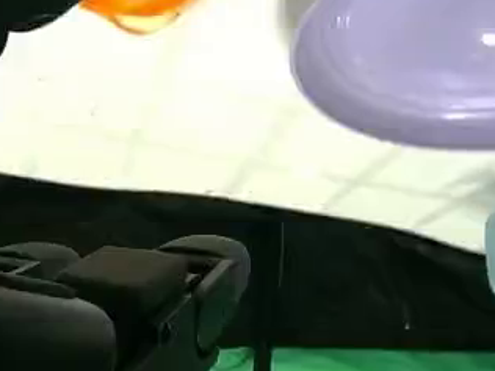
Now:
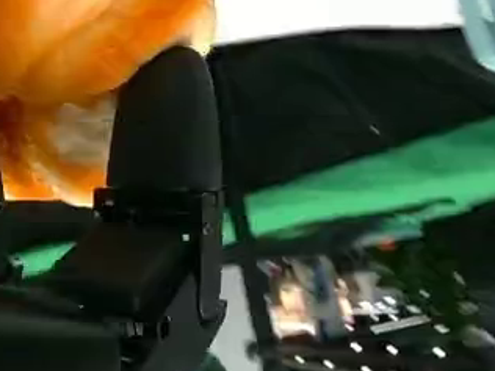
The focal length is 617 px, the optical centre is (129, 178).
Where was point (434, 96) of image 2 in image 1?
[470, 315]
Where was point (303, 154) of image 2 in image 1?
[335, 327]
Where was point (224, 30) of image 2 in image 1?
[298, 201]
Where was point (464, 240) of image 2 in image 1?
out of view
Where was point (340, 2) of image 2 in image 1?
[396, 208]
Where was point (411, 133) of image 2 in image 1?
[440, 342]
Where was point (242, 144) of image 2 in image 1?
[283, 301]
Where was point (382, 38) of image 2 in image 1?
[435, 249]
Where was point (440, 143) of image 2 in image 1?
[466, 360]
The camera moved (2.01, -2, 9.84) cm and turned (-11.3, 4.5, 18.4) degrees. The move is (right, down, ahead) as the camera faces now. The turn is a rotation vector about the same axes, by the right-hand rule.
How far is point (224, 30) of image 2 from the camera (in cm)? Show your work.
Same point in image 1: (298, 201)
Lens distortion: small
Corrected for the turn = (298, 201) rotated by (11.3, -4.5, -18.4) degrees = (230, 34)
Disparity in x = 230 - 224 = 6 px, too small to triangulate
Estimated depth: about 41.4 cm
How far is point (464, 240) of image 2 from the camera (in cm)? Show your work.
Same point in image 1: out of view, so can't triangulate
Estimated depth: about 196.7 cm
